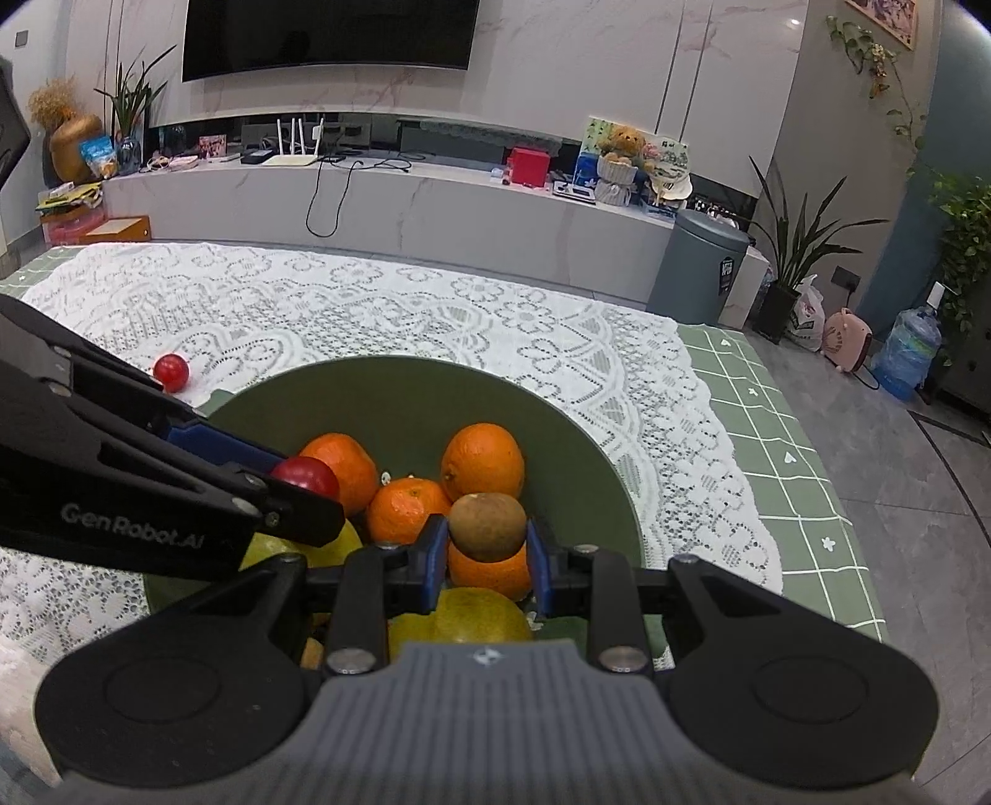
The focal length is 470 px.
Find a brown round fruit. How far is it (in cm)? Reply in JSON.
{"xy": [487, 524], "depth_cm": 14.3}
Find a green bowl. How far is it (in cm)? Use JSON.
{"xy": [404, 406], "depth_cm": 24.7}
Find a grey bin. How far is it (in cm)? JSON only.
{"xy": [703, 256], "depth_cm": 121.9}
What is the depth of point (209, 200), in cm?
143.2
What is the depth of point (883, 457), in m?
1.150
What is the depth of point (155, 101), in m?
1.335
